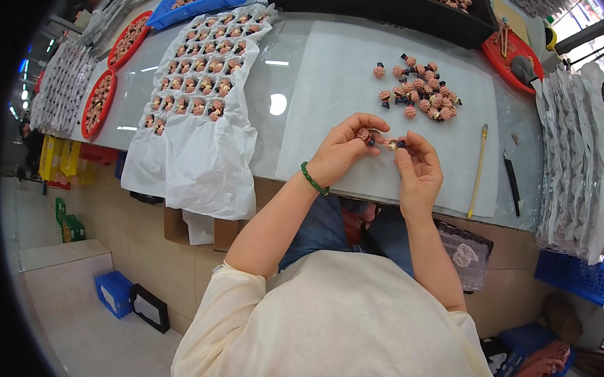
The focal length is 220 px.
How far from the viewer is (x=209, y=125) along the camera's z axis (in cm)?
33.9

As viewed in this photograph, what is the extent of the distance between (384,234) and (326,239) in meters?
0.146

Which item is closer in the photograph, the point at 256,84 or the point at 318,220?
the point at 256,84

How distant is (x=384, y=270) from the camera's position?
0.990ft

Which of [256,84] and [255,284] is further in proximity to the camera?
[256,84]

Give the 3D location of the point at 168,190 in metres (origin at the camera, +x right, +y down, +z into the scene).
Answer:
(-0.214, 0.004, 0.294)

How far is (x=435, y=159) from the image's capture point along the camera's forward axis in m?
0.241

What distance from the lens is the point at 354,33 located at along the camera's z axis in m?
0.329

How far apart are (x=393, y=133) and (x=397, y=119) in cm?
2.7

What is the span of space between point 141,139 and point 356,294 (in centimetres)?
50.1

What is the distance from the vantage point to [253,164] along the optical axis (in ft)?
1.163

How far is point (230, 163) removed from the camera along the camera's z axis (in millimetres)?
344

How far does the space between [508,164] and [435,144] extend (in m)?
0.176

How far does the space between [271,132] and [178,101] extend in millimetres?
218

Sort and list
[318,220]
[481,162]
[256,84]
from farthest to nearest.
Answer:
1. [318,220]
2. [256,84]
3. [481,162]

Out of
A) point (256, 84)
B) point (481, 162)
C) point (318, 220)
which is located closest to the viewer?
point (481, 162)

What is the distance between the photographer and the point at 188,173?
0.310 meters

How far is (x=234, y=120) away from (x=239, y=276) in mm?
249

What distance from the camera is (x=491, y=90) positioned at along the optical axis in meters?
0.275

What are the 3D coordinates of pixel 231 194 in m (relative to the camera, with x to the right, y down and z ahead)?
(-0.115, 0.010, 0.339)

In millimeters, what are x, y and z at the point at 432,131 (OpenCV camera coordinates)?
(217, -98, 302)

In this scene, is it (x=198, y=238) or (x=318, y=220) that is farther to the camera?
(x=198, y=238)

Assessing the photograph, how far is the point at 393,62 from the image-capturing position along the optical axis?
12.46 inches
